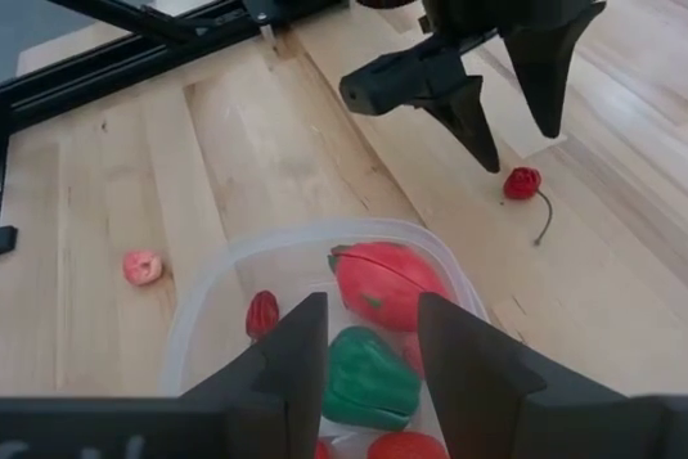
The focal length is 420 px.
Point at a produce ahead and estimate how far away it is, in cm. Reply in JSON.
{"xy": [383, 274], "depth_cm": 22.3}
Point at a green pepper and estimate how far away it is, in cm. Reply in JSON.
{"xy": [374, 385], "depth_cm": 19.6}
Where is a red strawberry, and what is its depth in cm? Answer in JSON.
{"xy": [421, 444], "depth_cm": 19.4}
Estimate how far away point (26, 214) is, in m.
0.377
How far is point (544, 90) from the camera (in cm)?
26.1
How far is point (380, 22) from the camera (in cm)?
44.9
